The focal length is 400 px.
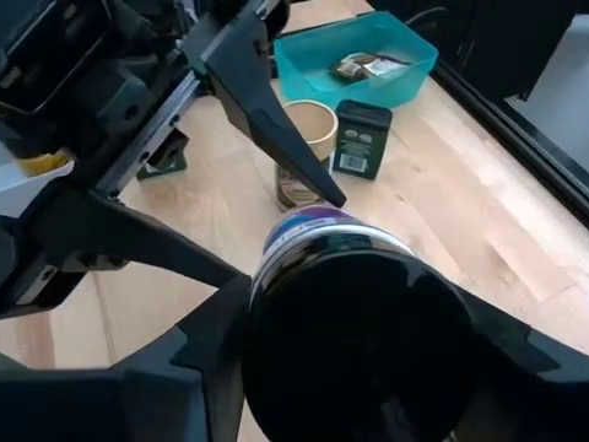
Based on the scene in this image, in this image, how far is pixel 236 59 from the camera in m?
0.15

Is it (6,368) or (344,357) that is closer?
(344,357)

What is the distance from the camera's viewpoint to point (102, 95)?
13.9 cm

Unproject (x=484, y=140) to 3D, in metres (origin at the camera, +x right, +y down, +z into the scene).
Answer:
(0.241, -0.102, 0.496)

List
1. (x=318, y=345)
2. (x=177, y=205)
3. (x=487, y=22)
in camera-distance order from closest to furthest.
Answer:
1. (x=318, y=345)
2. (x=177, y=205)
3. (x=487, y=22)

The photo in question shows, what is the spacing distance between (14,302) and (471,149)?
485 mm

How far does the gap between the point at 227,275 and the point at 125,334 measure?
241 mm

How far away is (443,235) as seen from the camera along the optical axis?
16.26 inches

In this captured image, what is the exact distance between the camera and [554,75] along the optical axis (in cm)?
200.3

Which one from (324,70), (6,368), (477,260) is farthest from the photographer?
(324,70)

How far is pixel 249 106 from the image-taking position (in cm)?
15.6

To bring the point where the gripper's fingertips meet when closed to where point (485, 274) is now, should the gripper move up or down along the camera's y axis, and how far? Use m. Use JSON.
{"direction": "down", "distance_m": 0.034}

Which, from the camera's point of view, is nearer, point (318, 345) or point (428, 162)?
point (318, 345)

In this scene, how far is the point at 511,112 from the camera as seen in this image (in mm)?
1807

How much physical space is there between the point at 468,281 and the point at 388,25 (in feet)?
1.22

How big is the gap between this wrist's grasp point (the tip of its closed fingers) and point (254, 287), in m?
0.03

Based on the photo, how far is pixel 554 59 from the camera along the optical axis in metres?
2.09

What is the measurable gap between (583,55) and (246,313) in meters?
2.74

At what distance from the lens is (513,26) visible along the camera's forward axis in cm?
146.8

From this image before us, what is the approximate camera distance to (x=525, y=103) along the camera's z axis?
186.7 cm

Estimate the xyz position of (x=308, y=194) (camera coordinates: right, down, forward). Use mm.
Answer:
(14, -26, 389)

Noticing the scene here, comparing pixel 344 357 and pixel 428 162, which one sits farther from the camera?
pixel 428 162

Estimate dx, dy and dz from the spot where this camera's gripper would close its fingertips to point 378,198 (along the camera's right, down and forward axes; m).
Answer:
(0.081, -0.044, 0.332)

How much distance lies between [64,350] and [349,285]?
35.4 cm

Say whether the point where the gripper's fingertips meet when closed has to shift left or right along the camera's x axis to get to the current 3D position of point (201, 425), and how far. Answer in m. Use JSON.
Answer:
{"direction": "left", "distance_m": 0.027}

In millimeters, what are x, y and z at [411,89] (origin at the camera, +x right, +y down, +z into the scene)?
(155, -173, 517)

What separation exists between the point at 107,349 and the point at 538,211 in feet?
1.50
